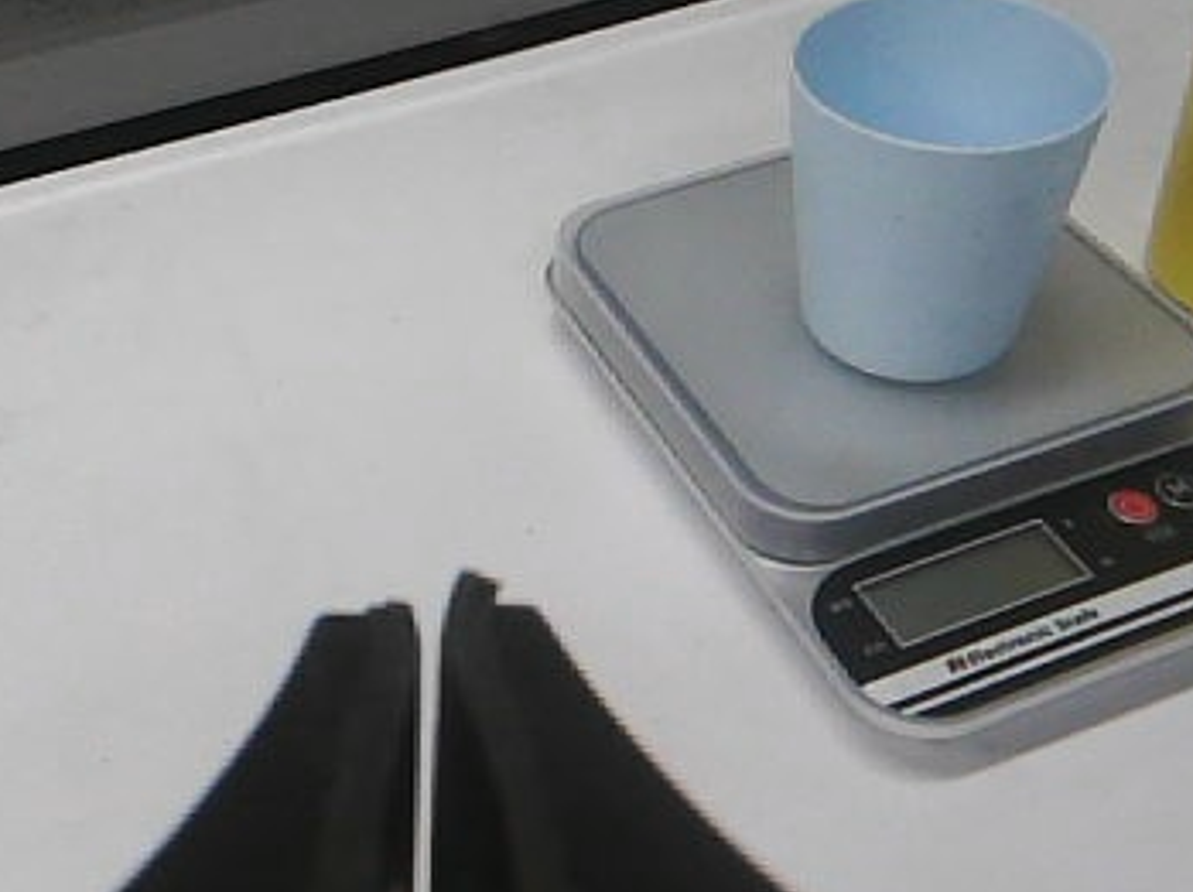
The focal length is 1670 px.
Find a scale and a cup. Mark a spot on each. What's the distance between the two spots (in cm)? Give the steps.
Scale: pixel (1034, 545), depth ≈ 42.4 cm
Cup: pixel (948, 107), depth ≈ 45.0 cm
Offset in the image plane ≈ 11.4 cm
Depth offset = 45.0 - 42.4 = 2.6 cm
Total distance = √(offset in the image plane² + depth offset²) = √(11.4² + 2.6²) = 11.7 cm
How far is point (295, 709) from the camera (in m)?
0.106
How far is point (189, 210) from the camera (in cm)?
59.6
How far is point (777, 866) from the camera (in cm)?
38.2
